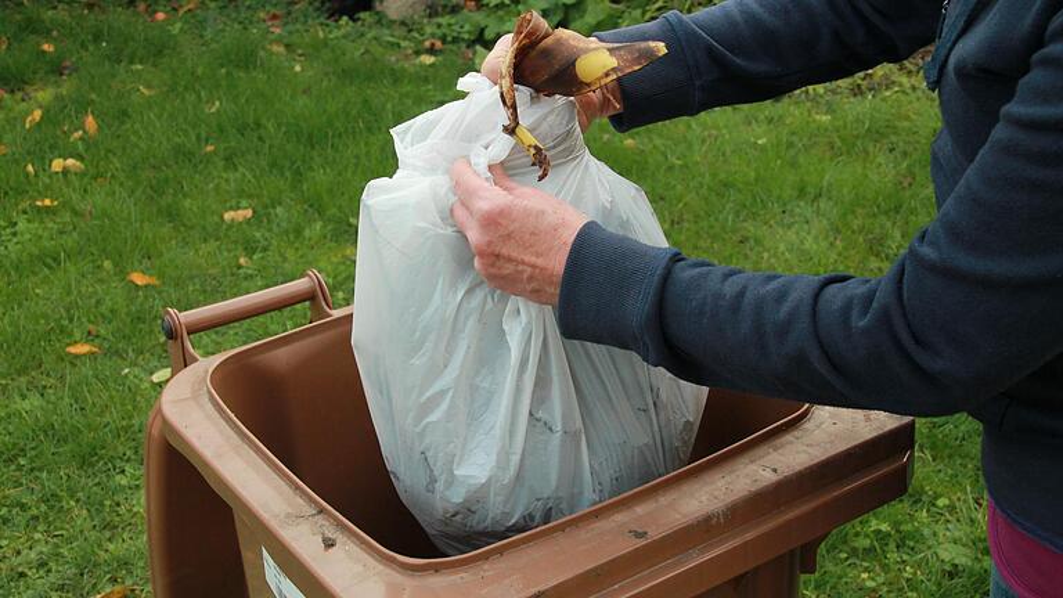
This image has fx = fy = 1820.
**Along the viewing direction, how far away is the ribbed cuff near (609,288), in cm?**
~149.2 cm

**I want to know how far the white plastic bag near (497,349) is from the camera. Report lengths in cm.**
~171.9 cm

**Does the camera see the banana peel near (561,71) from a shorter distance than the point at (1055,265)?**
No

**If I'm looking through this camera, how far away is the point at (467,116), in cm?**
~171.3 cm

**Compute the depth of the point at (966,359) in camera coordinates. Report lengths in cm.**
~137.1 cm

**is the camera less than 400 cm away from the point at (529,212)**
Yes

